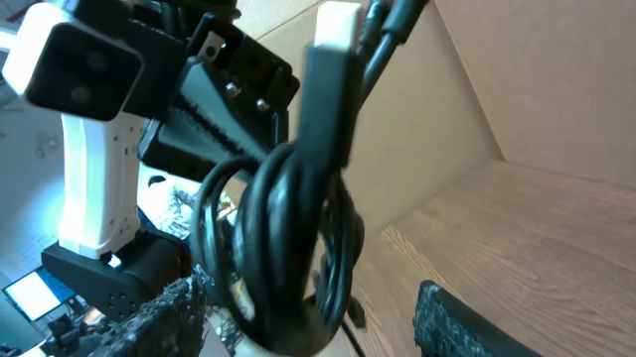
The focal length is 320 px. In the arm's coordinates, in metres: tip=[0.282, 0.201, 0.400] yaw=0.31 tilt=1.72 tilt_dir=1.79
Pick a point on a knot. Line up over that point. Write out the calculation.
Knot: at (289, 228)
Going straight down, the gripper lands at: (314, 295)
Gap right in the image ≈ 0.006 m (as if seen from straight overhead; perspective puts the point's pixel left of the landing spot)
Gap up in the image ≈ -0.004 m
Image right, in the arm's axes = (cos(yaw), sin(yaw)) = (cos(0.31), sin(0.31)) = (0.952, 0.305)
Image up, in the arm's axes = (-sin(yaw), cos(yaw)) = (-0.305, 0.952)
Move = gap right * image right + gap up * image up = 0.006 * (0.952, 0.305) + (-0.004) * (-0.305, 0.952) = (0.007, -0.002) m
Goal = tip + move = (0.282, 0.201) + (0.007, -0.002) = (0.289, 0.199) m
Distance to move = sqrt(0.007^2 + (-0.002)^2) = 0.007 m
Lined up to begin with (within 0.02 m)? 0.007 < 0.02, so yes
